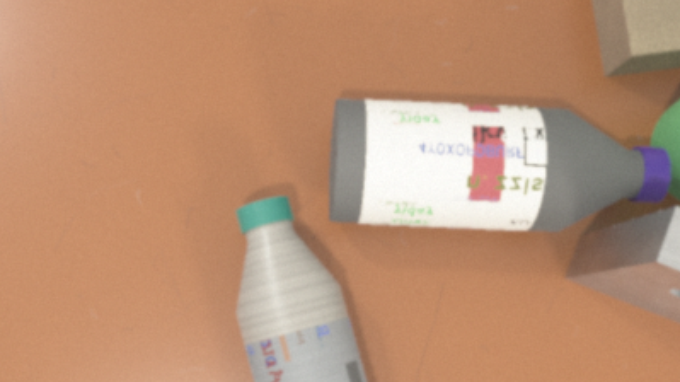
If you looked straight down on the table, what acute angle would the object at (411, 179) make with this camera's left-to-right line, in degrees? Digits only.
2

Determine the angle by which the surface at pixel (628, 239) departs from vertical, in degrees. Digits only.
0

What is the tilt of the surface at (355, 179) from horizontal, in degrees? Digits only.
28

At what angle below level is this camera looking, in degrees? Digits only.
80

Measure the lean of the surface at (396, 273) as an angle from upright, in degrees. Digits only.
90

